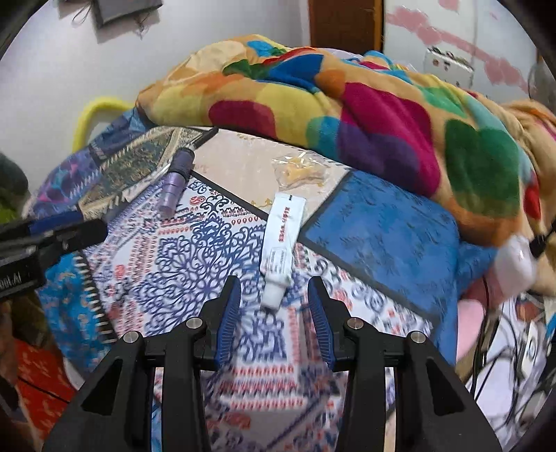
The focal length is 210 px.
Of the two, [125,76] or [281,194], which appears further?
[125,76]

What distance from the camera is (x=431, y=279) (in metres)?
0.133

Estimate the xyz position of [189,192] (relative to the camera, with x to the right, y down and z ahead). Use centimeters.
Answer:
(-8.8, -4.1, 21.7)

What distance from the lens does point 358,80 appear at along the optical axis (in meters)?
0.240

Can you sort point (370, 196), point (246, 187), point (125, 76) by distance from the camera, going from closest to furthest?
point (370, 196) → point (246, 187) → point (125, 76)

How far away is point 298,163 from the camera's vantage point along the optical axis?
221mm

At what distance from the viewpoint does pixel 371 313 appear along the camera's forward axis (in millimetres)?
127

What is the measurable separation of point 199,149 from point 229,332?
255 mm

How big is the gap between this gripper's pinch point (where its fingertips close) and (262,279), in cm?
2.5

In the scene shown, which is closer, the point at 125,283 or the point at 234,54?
the point at 125,283

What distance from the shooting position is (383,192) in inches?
7.41

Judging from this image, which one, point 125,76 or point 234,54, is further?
point 125,76

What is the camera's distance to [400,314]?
0.404ft

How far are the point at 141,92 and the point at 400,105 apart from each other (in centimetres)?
71.8

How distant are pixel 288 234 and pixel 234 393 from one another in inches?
4.80

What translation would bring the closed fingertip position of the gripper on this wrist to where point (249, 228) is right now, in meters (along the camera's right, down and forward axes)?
(-0.019, -0.038, 0.051)

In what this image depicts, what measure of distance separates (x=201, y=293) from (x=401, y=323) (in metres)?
0.147

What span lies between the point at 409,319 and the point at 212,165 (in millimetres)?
249

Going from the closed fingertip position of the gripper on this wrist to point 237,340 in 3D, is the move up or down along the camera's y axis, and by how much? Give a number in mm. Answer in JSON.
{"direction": "down", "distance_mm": 37}

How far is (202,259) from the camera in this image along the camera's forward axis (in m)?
0.168

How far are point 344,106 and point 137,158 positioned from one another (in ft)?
1.103

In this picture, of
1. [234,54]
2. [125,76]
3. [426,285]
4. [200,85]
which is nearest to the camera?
[426,285]

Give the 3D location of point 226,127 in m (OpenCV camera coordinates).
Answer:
(-0.077, -0.176, 0.332)

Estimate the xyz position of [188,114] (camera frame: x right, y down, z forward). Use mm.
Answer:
(-162, -228, 355)

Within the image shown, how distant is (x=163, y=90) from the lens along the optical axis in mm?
416

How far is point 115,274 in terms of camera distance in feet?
0.543

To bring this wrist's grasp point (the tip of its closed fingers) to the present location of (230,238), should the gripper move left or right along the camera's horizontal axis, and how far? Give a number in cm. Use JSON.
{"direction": "left", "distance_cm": 3.5}
